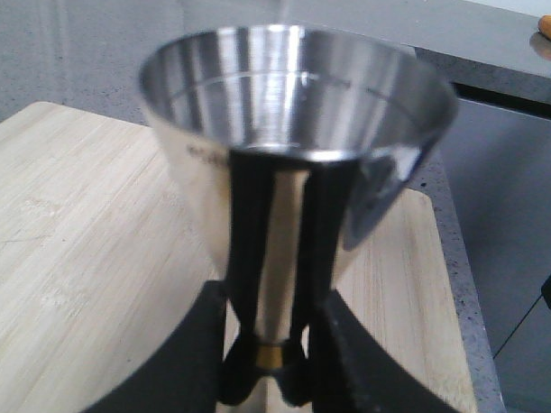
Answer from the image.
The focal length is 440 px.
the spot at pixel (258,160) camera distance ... 2.5 inches
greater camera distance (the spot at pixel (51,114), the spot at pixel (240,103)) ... the spot at pixel (51,114)
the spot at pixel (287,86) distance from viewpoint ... 4.7 inches
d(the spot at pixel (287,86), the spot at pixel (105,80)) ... 12.7 inches
